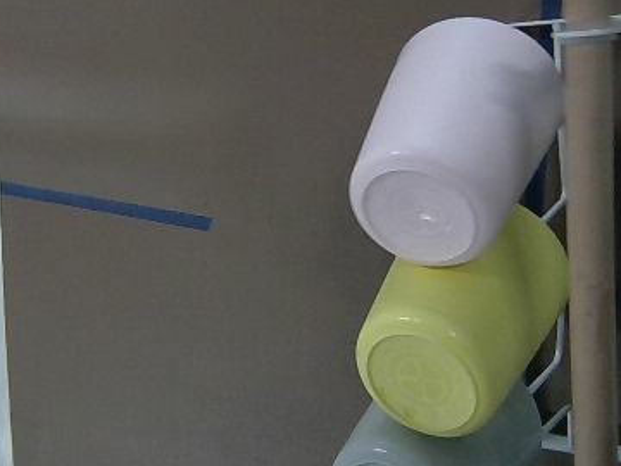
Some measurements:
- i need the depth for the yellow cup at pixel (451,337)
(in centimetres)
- about 28.9cm
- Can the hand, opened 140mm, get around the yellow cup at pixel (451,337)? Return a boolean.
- true
